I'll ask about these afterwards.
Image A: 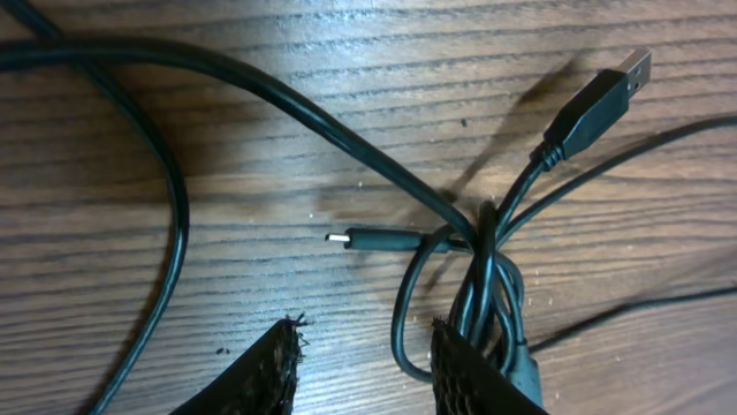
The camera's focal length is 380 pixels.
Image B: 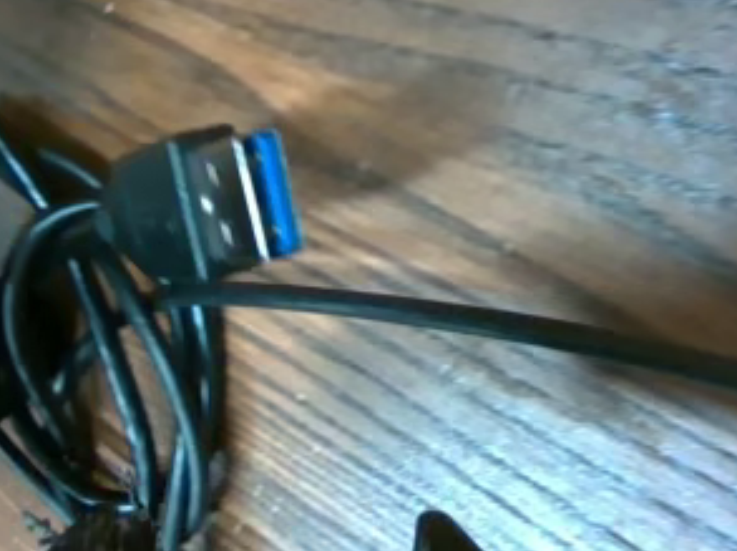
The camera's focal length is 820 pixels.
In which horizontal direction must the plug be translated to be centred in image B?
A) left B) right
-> B
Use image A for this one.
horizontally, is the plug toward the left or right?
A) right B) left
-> A
